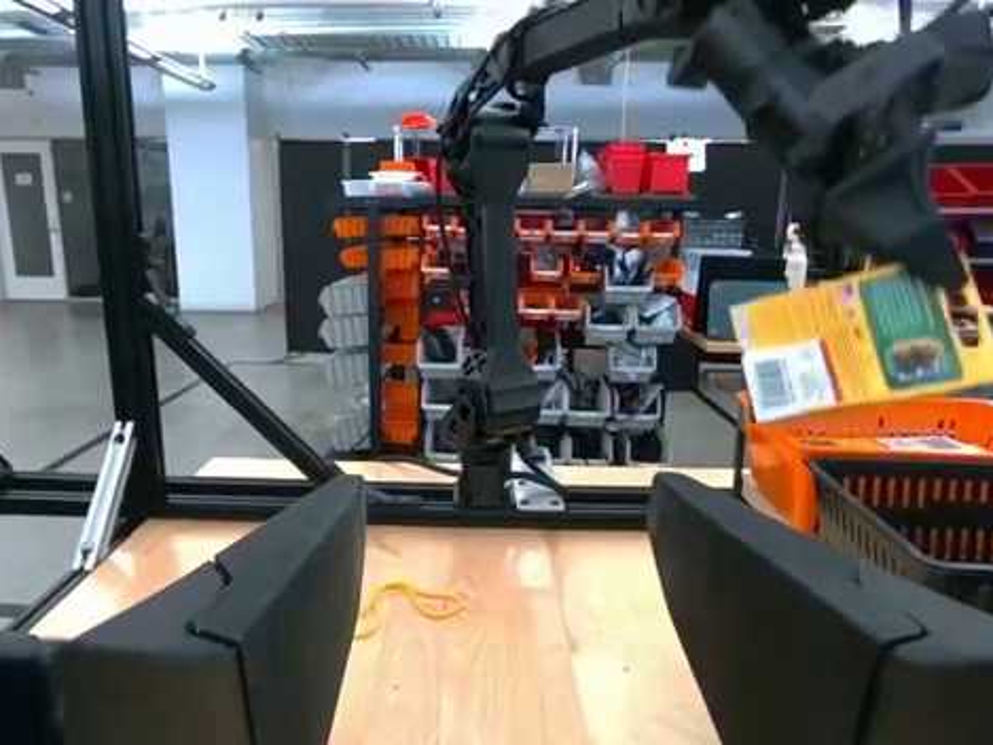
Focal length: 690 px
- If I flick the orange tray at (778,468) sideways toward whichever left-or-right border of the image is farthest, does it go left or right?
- Left
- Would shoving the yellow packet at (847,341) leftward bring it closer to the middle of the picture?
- Yes
